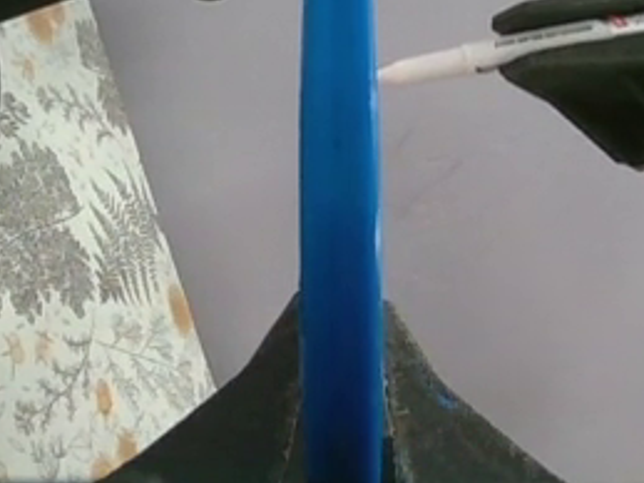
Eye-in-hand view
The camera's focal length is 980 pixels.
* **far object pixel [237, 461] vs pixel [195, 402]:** pixel [195, 402]
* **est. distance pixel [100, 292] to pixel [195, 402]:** 14.5 cm
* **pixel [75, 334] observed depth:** 55.9 cm
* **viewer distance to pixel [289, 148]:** 78.2 cm
